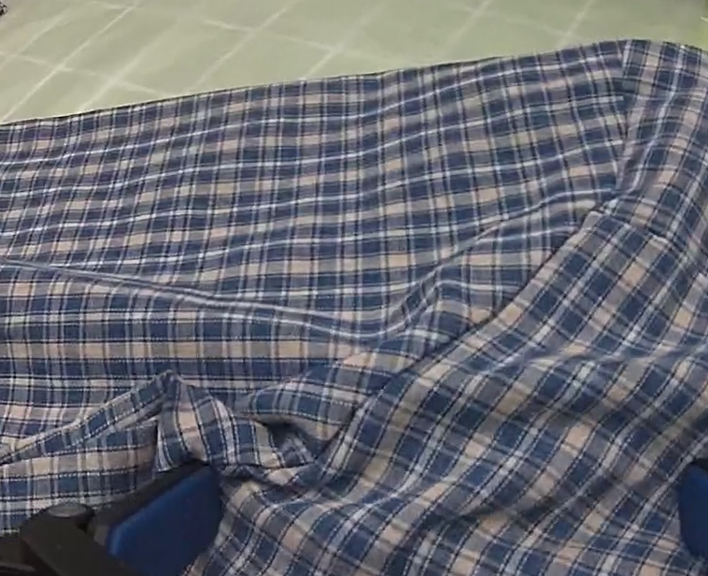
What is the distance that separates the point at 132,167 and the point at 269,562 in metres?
0.141

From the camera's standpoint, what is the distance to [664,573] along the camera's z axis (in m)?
0.128

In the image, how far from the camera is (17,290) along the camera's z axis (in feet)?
0.593

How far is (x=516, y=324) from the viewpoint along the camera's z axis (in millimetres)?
152

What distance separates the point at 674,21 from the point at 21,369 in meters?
0.266

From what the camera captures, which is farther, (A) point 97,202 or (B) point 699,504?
(A) point 97,202

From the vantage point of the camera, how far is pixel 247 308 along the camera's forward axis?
0.172 m

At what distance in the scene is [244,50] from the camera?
26.2 cm

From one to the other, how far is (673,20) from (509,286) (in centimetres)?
16.8

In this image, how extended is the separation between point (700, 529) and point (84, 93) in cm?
25.6

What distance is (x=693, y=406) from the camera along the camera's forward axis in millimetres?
136

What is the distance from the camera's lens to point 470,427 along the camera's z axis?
14.2 cm

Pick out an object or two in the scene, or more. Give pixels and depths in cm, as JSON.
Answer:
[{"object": "plaid shirt", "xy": [358, 232], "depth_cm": 19.5}]

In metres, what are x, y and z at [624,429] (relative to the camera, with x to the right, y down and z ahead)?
(0.056, 0.030, 0.138)

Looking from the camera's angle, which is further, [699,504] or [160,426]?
[160,426]

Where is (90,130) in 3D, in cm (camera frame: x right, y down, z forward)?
(-9.8, -5.7, 24.2)

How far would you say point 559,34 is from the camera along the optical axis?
248 mm
